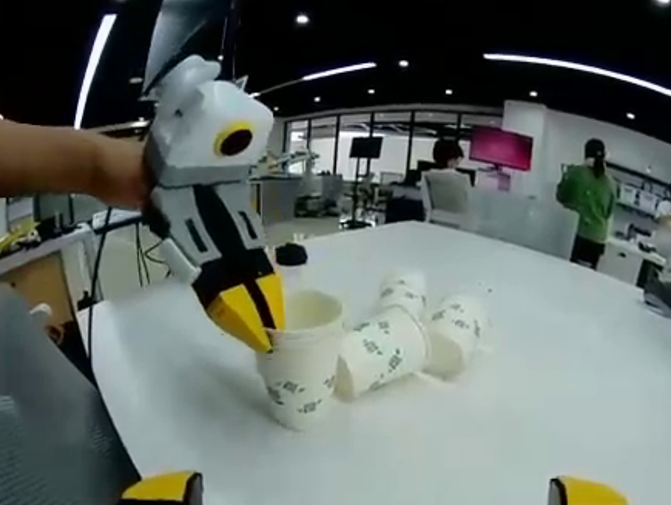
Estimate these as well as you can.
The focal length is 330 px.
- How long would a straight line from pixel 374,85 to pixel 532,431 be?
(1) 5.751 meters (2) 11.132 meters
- 1
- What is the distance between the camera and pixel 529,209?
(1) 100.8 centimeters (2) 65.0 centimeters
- 1
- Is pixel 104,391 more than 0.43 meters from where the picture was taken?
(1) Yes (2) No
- 2
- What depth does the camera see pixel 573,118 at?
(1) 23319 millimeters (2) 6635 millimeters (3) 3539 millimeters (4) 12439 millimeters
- 3
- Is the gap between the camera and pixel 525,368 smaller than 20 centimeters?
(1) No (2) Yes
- 1
